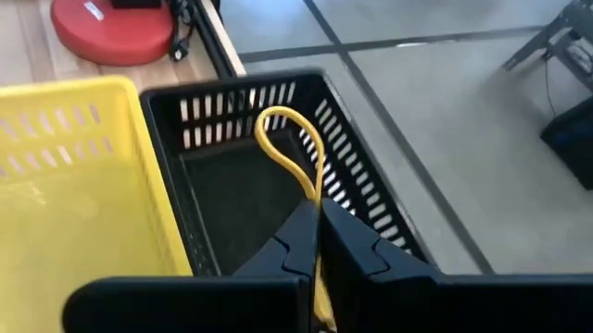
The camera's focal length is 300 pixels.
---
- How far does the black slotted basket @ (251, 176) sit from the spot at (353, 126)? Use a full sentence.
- The distance of the spot at (353, 126) from the black slotted basket @ (251, 176) is about 3.0 in.
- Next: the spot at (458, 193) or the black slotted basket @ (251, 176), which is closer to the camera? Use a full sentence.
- Between the black slotted basket @ (251, 176) and the spot at (458, 193), the nearer to the camera turns out to be the black slotted basket @ (251, 176).
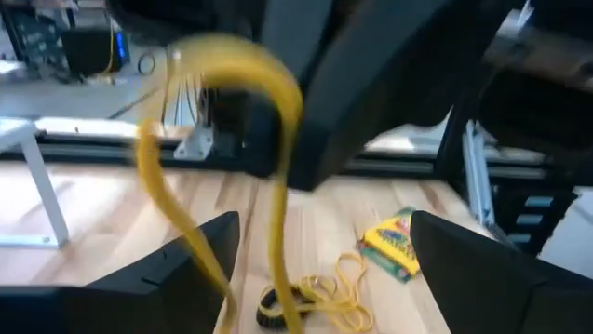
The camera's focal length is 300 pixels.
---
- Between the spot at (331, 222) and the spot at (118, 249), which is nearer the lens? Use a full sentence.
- Of the spot at (331, 222) and the spot at (118, 249), the one nearer the lens is the spot at (118, 249).
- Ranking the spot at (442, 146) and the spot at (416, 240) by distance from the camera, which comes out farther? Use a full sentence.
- In terms of distance to the camera, between the spot at (442, 146) and the spot at (416, 240) the larger belongs to the spot at (442, 146).
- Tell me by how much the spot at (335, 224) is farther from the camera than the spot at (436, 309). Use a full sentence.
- Along the optical axis, the spot at (335, 224) lies beyond the spot at (436, 309) by 4.0 in.
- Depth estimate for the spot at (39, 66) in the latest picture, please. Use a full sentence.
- Seen from the camera, the spot at (39, 66) in the latest picture lies at a depth of 147.2 in.
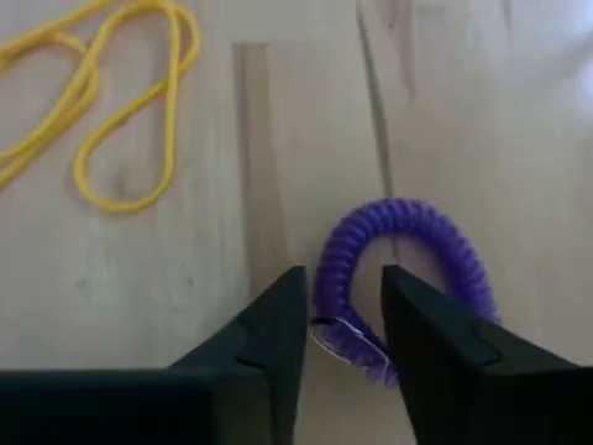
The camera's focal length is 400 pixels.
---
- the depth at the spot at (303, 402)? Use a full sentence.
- The spot at (303, 402) lies at roughly 4.3 in from the camera.
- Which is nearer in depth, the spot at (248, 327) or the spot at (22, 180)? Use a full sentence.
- Depth-wise, of the spot at (248, 327) and the spot at (22, 180), the nearer is the spot at (248, 327).
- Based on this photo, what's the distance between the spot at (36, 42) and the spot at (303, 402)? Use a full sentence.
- As the crow flies, the spot at (36, 42) to the spot at (303, 402) is 5.2 in.
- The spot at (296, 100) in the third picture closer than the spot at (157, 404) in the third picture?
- No
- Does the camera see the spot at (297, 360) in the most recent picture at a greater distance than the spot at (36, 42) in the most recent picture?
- No
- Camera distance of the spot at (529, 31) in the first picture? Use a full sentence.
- Along the camera's viewing axis, the spot at (529, 31) in the first picture is 107.7 in out.
